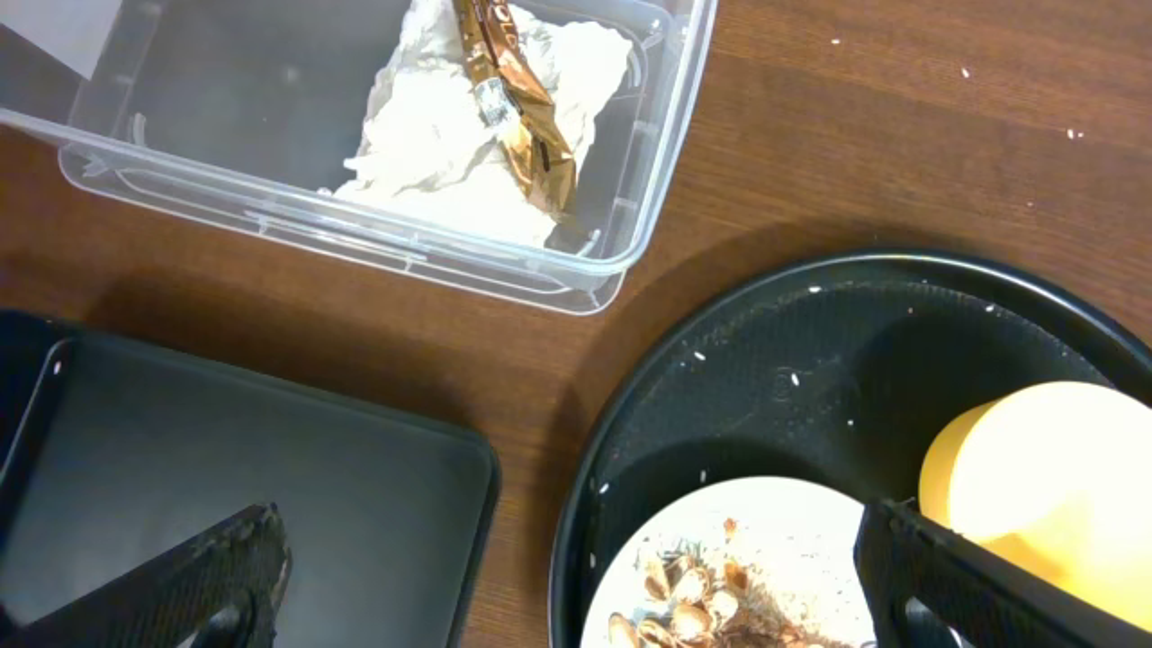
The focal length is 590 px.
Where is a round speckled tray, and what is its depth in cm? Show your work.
Pixel: (805, 384)
Edge pixels: (566, 505), (1065, 293)
Size in the image = sqrt((1065 - 566)^2 + (505 - 293)^2) = 542 px
Actual size: about 28.8 cm
Depth = focal length * actual size / size in the image = 590 * 28.8 / 542 = 31.4 cm
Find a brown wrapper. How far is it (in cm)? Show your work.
Pixel: (513, 99)
Edge pixels: (487, 120), (546, 93)
Size in the image = sqrt((546 - 487)^2 + (120 - 93)^2) = 65 px
Actual size: about 3.3 cm
Depth = focal length * actual size / size in the image = 590 * 3.3 / 65 = 30.0 cm
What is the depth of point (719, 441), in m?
0.314
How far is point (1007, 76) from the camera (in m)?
0.350
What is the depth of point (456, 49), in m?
0.311
